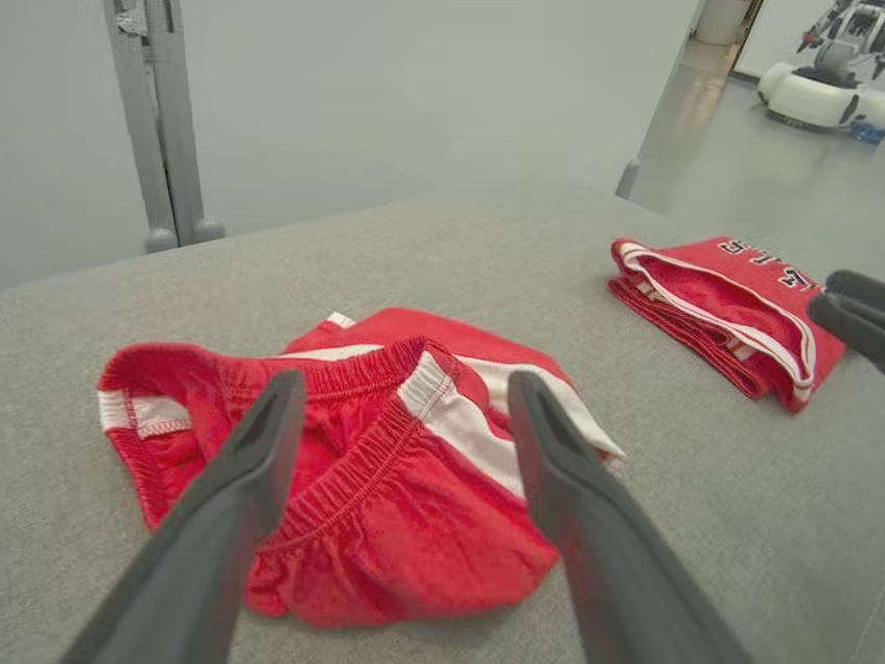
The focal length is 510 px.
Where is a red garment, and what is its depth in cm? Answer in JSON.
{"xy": [724, 296], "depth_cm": 38.7}
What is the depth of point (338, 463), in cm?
19.4
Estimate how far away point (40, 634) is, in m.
0.184
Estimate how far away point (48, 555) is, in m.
0.205
